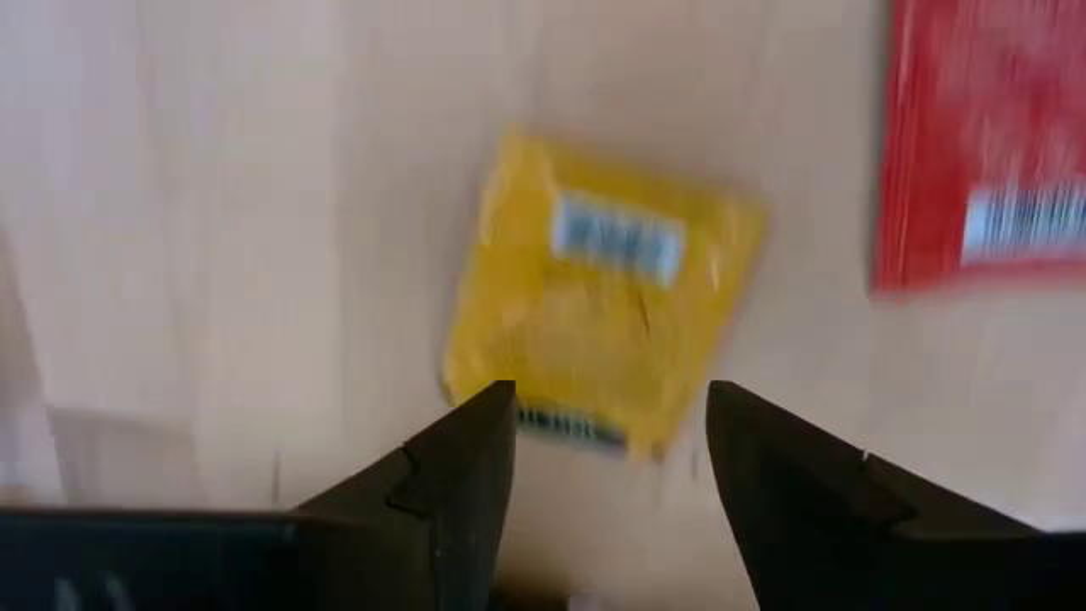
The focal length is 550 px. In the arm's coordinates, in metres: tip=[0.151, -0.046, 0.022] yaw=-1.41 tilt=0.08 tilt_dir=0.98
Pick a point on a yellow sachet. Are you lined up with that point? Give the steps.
Yellow sachet: at (594, 314)
Where the gripper would land: (595, 341)
Gap right in the picture ≈ -0.001 m
Gap up in the picture ≈ 0.008 m
Picture right, in the arm's axes = (cos(yaw), sin(yaw)) = (cos(-1.41), sin(-1.41)) = (0.160, -0.987)
Picture up, in the arm's axes = (-sin(yaw), cos(yaw)) = (0.987, 0.160)
Move = gap right · picture right + gap up · picture up = -0.001 · (0.160, -0.987) + 0.008 · (0.987, 0.160) = (0.008, 0.002) m
Target = tip + move = (0.151, -0.046) + (0.008, 0.002) = (0.159, -0.044) m
Distance to move = √(0.008² + 0.002²) = 0.008 m
Lined up (within 0.02 m)? 0.008 < 0.02, so yes
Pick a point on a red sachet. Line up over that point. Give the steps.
Red sachet: at (993, 136)
Where the gripper would land: (595, 341)
Gap right in the picture ≈ 0.088 m
Gap up in the picture ≈ 0.052 m
Picture right, in the arm's axes = (cos(yaw), sin(yaw)) = (cos(-1.41), sin(-1.41)) = (0.160, -0.987)
Picture up, in the arm's axes = (-sin(yaw), cos(yaw)) = (0.987, 0.160)
Move = gap right · picture right + gap up · picture up = 0.088 · (0.160, -0.987) + 0.052 · (0.987, 0.160) = (0.065, -0.079) m
Target = tip + move = (0.151, -0.046) + (0.065, -0.079) = (0.216, -0.125) m
Distance to move = √(0.065² + (-0.079)²) = 0.102 m
Lined up already (within 0.02 m)? 0.102 ≥ 0.02, so no
